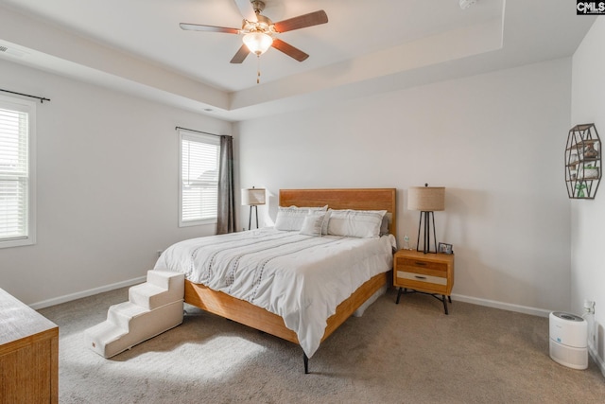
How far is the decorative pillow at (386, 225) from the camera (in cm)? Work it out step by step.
Edge pixels: (387, 212), (384, 235)
Physical size ≈ 30.7 cm
Size in the image = √((387 − 384)² + (235 − 212)²) = 23 px
Focal length ≈ 280 px
Distance = focal length × physical size / size in the image = 280 × 30.7 / 23 = 373.7 cm
